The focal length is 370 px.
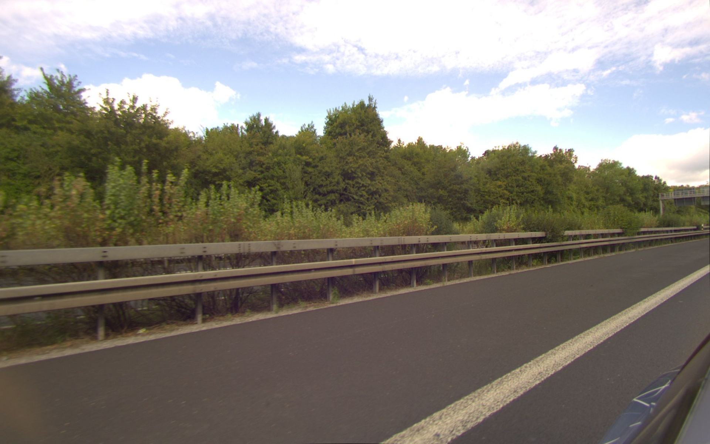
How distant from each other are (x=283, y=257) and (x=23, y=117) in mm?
27235

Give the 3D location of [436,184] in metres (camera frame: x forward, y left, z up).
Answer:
(45.47, -10.64, 3.93)

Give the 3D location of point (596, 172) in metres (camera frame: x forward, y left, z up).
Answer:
(73.62, -49.35, 8.76)

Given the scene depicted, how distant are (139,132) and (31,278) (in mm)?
20015

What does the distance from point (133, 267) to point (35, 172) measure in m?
21.2

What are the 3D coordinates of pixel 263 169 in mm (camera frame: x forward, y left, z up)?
(30945, 7312, 3933)

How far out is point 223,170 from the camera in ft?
94.0

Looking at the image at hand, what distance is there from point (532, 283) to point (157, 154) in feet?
79.9

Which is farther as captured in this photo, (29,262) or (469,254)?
(469,254)

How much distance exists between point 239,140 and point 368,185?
1295cm

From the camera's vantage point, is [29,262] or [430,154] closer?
[29,262]

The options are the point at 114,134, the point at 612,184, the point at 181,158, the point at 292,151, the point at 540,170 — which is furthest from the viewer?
the point at 612,184

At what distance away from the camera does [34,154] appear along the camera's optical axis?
21824mm

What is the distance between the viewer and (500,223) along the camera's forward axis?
13.0 metres

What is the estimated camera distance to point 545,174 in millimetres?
60363

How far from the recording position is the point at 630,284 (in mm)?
8571

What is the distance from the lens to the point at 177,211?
6.11 m

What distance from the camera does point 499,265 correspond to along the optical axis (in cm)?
1234

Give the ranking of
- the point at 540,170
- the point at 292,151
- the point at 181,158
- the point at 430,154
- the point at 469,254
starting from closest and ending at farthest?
the point at 469,254 < the point at 181,158 < the point at 292,151 < the point at 430,154 < the point at 540,170

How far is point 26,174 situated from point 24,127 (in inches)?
158

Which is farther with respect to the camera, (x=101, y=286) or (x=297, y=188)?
(x=297, y=188)

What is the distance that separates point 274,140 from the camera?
32889 millimetres

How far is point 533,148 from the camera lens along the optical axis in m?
60.0
